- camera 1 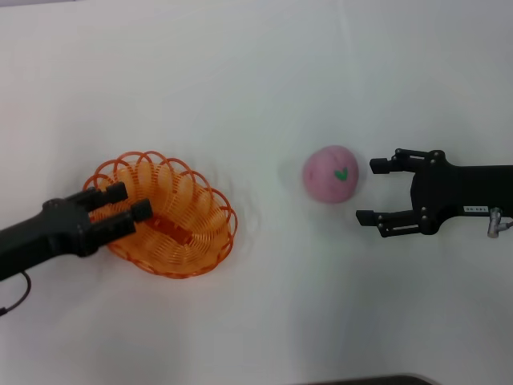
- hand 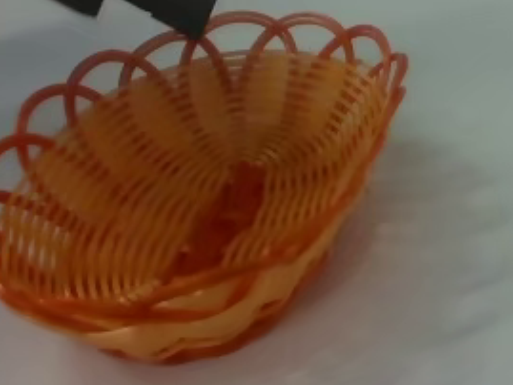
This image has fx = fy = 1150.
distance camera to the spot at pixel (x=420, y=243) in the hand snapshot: 0.372 metres
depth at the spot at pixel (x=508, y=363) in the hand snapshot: 0.315 metres
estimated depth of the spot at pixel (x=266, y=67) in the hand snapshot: 0.406 metres
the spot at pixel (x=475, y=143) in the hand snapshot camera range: 0.422 metres
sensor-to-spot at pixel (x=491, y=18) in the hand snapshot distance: 0.520 metres
